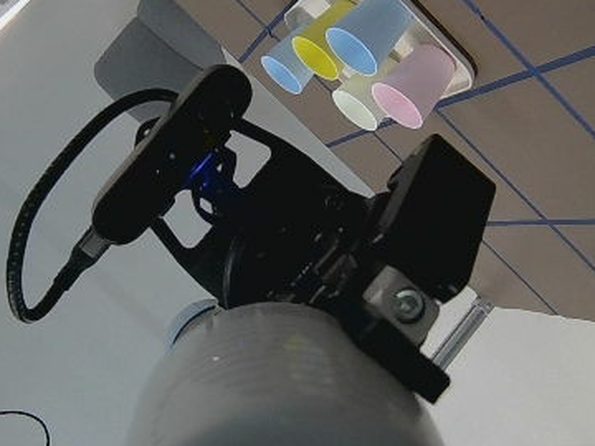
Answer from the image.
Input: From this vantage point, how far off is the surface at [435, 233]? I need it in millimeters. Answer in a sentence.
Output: Its depth is about 221 mm.
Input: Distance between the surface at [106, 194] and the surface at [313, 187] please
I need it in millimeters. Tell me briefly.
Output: 90 mm or so.
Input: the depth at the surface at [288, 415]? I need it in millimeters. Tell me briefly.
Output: Close to 130 mm.
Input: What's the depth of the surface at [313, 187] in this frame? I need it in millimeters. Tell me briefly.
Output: Close to 296 mm.
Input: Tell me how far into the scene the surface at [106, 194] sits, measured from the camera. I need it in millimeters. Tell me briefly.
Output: Roughly 321 mm from the viewpoint.
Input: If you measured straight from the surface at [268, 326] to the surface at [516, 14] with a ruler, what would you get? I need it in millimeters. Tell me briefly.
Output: Straight line: 682 mm.
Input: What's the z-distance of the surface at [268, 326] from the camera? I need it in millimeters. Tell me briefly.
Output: About 184 mm.
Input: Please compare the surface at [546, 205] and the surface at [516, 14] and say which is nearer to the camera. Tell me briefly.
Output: Closer: the surface at [516, 14]
